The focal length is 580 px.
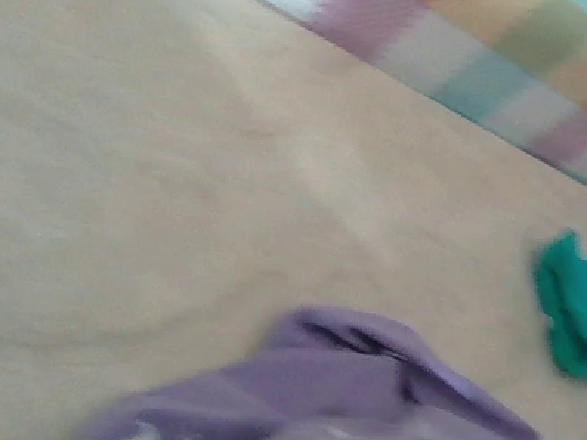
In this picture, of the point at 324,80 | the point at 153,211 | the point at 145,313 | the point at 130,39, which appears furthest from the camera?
the point at 324,80

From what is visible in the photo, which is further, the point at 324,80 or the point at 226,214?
the point at 324,80

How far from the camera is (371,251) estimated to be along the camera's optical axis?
1.631 feet

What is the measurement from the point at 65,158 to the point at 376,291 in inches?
9.89

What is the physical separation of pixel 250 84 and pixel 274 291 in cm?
18.3

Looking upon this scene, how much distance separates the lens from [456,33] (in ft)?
1.951

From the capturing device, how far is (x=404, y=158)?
0.579 metres

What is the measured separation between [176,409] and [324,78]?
35.2 cm

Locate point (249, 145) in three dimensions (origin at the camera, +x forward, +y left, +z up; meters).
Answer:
(0.471, 0.034, 0.058)

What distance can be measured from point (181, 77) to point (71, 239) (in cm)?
16.5

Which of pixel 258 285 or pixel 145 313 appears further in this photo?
pixel 258 285

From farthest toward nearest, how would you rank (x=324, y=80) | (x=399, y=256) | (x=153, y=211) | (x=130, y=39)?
(x=324, y=80)
(x=399, y=256)
(x=130, y=39)
(x=153, y=211)

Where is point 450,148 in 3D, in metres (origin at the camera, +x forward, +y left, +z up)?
(0.633, -0.173, 0.079)

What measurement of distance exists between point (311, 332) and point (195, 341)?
0.264 ft

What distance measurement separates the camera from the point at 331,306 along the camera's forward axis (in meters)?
0.444

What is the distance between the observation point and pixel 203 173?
435 mm

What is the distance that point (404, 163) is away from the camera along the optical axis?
576 mm

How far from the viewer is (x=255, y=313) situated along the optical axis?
0.407m

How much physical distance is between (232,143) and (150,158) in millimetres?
72

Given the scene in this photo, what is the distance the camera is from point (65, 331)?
0.335 meters

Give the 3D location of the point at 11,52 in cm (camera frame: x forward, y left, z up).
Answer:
(39.4, 17.7, 10.5)

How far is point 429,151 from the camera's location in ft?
1.995

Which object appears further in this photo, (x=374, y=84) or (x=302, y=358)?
(x=374, y=84)
